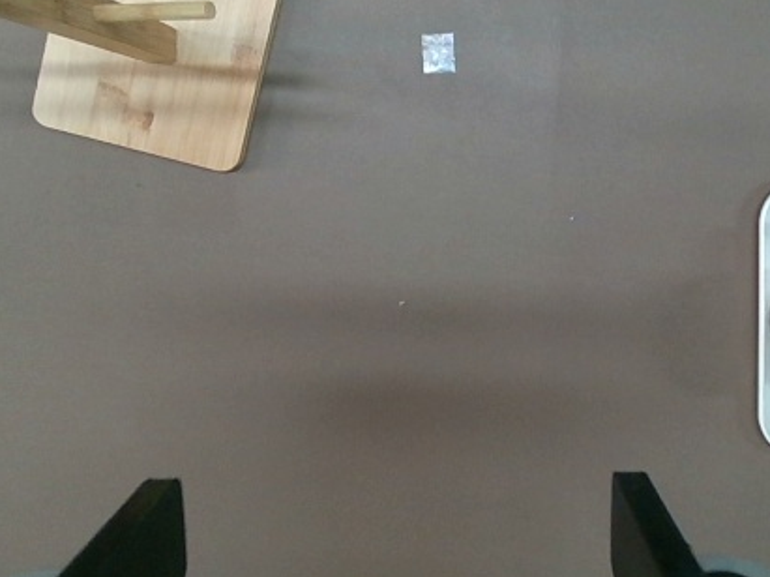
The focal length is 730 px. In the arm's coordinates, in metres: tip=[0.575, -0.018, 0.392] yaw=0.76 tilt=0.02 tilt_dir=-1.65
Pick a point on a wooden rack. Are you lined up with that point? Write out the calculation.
Wooden rack: at (143, 42)
Going straight down, the gripper lands at: (441, 247)
Gap right in the picture ~ -0.196 m
Gap up in the picture ~ 0.153 m
Picture right, in the arm's axes = (cos(yaw), sin(yaw)) = (cos(0.76), sin(0.76)) = (0.725, 0.689)
Picture up, in the arm's axes = (-sin(yaw), cos(yaw)) = (-0.689, 0.725)
Move = gap right * picture right + gap up * picture up = -0.196 * (0.725, 0.689) + 0.153 * (-0.689, 0.725) = (-0.248, -0.024) m
New position = tip + move = (0.575, -0.018) + (-0.248, -0.024) = (0.327, -0.042) m
Distance to move = sqrt((-0.248)**2 + (-0.024)**2) = 0.249 m
Lined up (within 0.02 m)? 0.249 >= 0.02, so no
